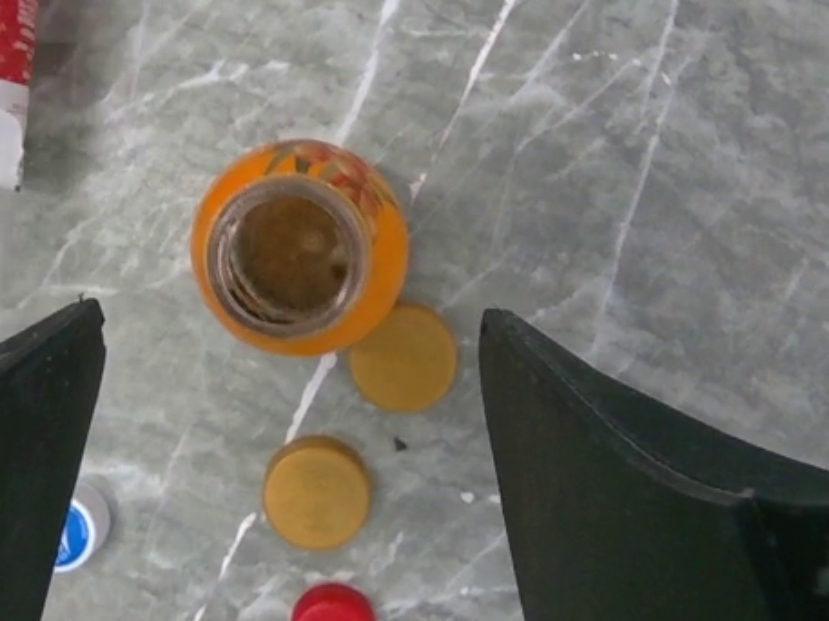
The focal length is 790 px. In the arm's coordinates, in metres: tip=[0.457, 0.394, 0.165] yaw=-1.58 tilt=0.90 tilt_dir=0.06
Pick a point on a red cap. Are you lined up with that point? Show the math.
Red cap: pixel (332, 618)
Spot straight below the gripper: (310, 305)
Gap right in the image ≈ -0.003 m
Gap up in the image ≈ -0.122 m
Image right, in the arm's axes = (cos(yaw), sin(yaw)) = (cos(-1.58), sin(-1.58)) = (-0.009, -1.000)
Image up, in the arm's axes = (-sin(yaw), cos(yaw)) = (1.000, -0.009)
Move = gap right × image right + gap up × image up = -0.003 × (-0.009, -1.000) + (-0.122) × (1.000, -0.009) = (-0.122, 0.004) m
Goal = tip + move = (0.457, 0.394) + (-0.122, 0.004) = (0.335, 0.398) m
Length of the move = √((-0.122)² + 0.004²) = 0.122 m
Lined up (within 0.02 m)? 0.122 ≥ 0.02, so no
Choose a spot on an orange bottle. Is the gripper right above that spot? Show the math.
Orange bottle: pixel (300, 236)
Spot straight below the gripper: (310, 305)
Gap right in the image ≈ -0.003 m
Gap up in the image ≈ 0.017 m
Image right, in the arm's axes = (cos(yaw), sin(yaw)) = (cos(-1.58), sin(-1.58)) = (-0.009, -1.000)
Image up, in the arm's axes = (-sin(yaw), cos(yaw)) = (1.000, -0.009)
Move = gap right × image right + gap up × image up = -0.003 × (-0.009, -1.000) + 0.017 × (1.000, -0.009) = (0.017, 0.003) m
Goal = tip + move = (0.457, 0.394) + (0.017, 0.003) = (0.474, 0.397) m
Length of the move = √(0.017² + 0.003²) = 0.017 m
Lined up (within 0.02 m)? 0.017 < 0.02, so yes
